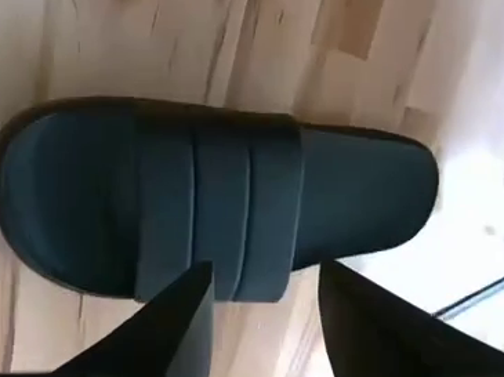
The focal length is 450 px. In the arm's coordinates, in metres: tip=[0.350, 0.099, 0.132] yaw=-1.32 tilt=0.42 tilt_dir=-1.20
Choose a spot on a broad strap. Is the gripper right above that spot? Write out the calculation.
Broad strap: pixel (220, 155)
Going straight down, the gripper lands at: (166, 185)
Gap right in the picture ≈ 0.024 m
Gap up in the picture ≈ 0.012 m
Picture right, in the arm's axes = (cos(yaw), sin(yaw)) = (cos(-1.32), sin(-1.32)) = (0.248, -0.969)
Picture up, in the arm's axes = (-sin(yaw), cos(yaw)) = (0.969, 0.248)
Move = gap right × picture right + gap up × picture up = 0.024 × (0.248, -0.969) + 0.012 × (0.969, 0.248) = (0.018, -0.020) m
Goal = tip + move = (0.350, 0.099) + (0.018, -0.020) = (0.368, 0.079) m
Length of the move = √(0.018² + (-0.020)²) = 0.027 m
Lined up (within 0.02 m)? 0.027 ≥ 0.02, so no
